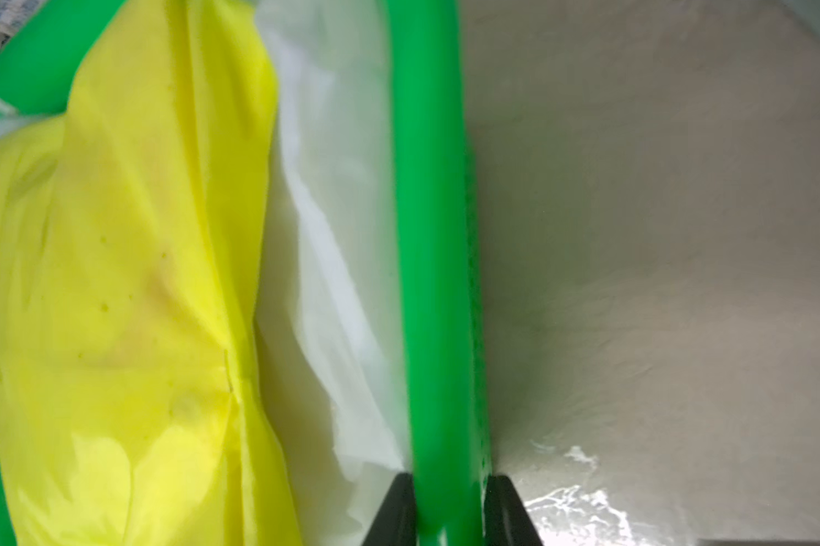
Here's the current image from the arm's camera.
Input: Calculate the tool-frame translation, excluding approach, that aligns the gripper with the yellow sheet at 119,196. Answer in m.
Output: 0.096 metres to the left, 0.063 metres up
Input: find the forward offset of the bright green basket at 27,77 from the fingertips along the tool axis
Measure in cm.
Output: 10.6 centimetres
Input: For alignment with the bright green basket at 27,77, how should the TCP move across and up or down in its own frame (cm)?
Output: 17.4 centimetres to the left, 9.3 centimetres up
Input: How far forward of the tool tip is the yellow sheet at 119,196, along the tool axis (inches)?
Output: 1.7 inches
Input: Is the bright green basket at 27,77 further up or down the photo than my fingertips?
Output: up
